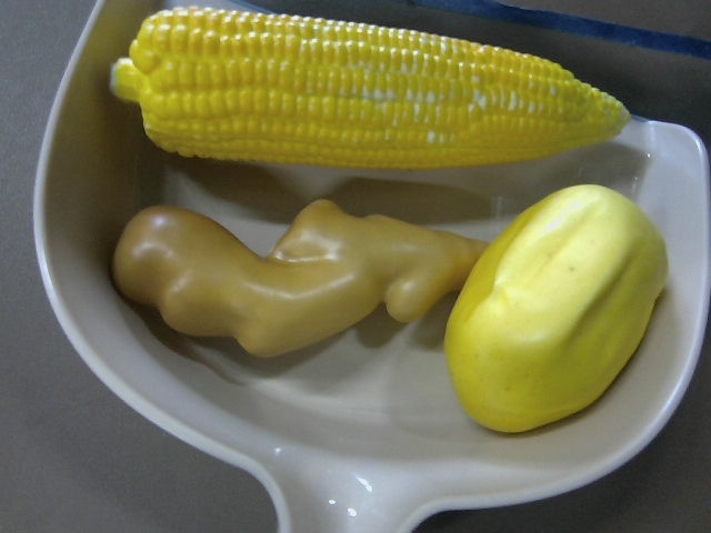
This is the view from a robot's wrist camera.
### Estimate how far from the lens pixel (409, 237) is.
Its depth is about 18.0 cm.

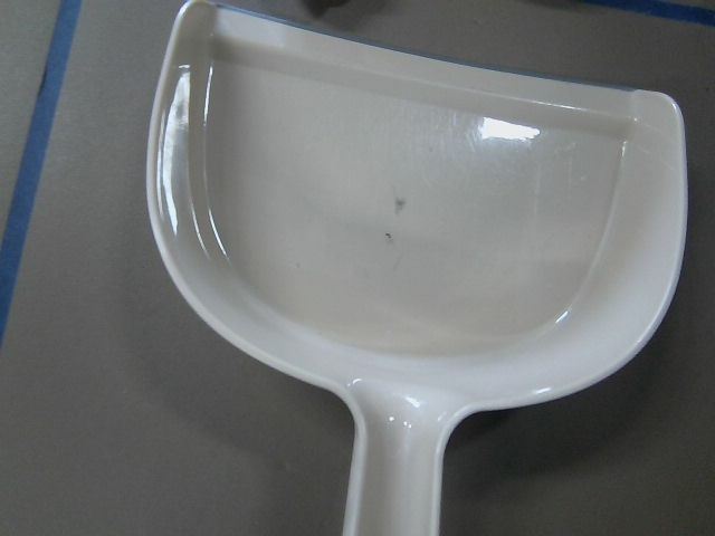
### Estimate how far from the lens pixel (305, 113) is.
Its depth is about 25.3 cm.

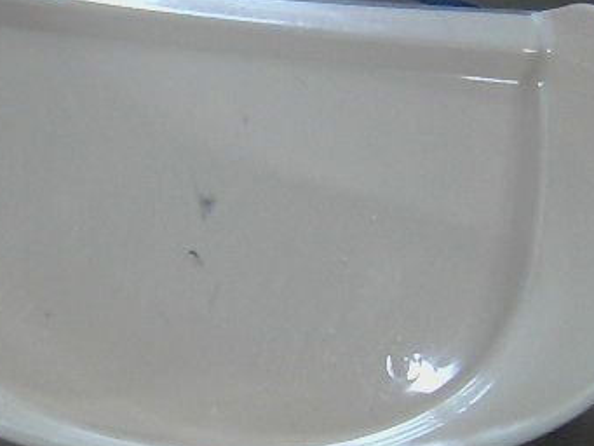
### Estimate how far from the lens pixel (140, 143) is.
Its depth is about 23.0 cm.

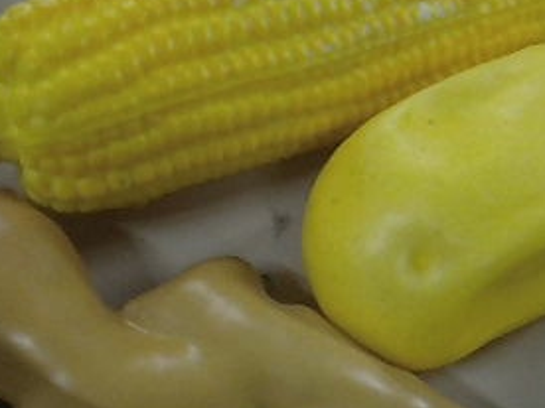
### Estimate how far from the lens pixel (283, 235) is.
Its depth is about 23.0 cm.

